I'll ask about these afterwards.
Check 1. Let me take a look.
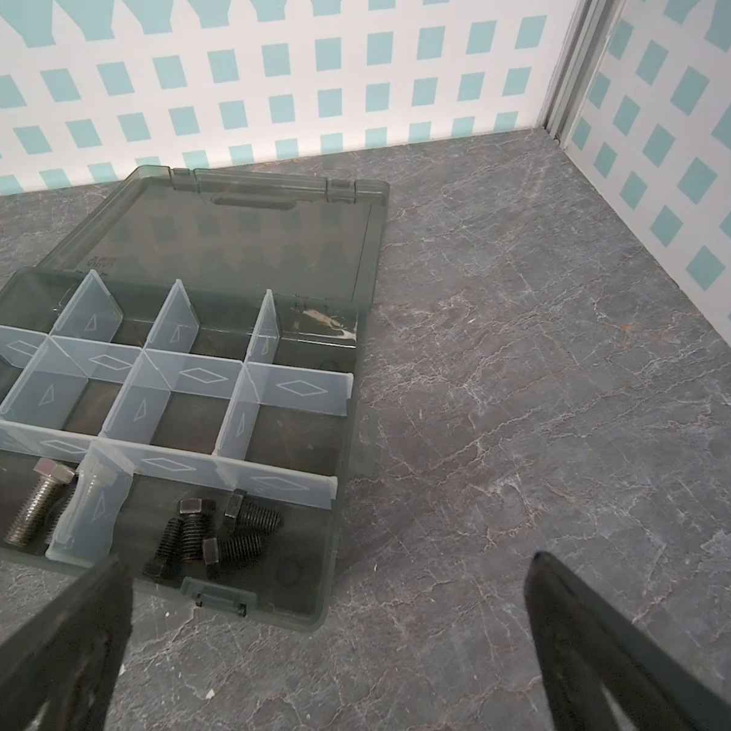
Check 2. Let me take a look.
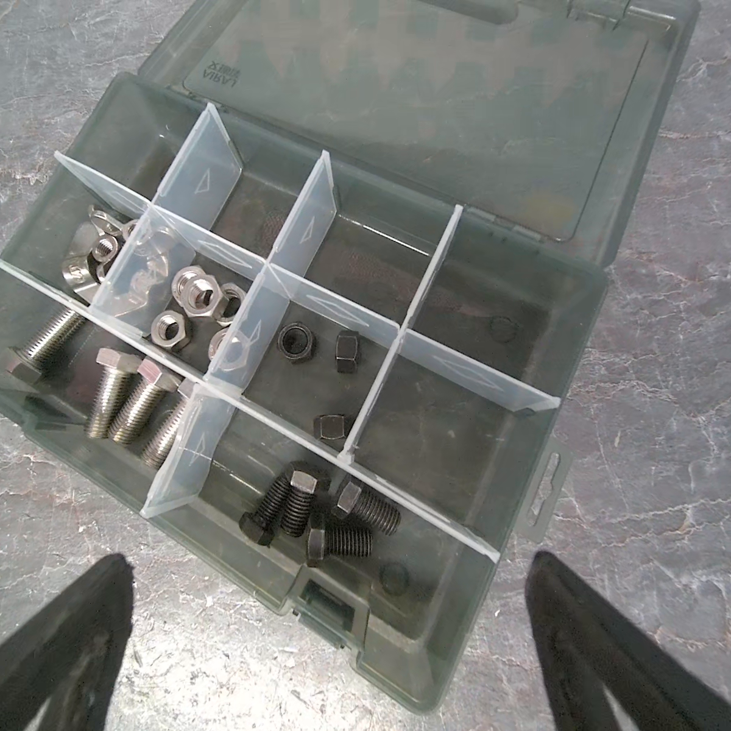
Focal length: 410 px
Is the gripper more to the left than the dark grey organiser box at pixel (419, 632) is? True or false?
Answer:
true
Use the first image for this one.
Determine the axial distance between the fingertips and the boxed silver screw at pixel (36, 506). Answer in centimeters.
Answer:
13.3 centimeters
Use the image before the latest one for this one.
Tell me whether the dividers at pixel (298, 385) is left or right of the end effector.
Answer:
left
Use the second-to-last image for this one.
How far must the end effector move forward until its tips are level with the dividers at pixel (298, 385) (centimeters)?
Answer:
17.9 centimeters
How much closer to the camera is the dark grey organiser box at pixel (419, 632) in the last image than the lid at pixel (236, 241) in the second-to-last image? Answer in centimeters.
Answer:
21.6 centimeters
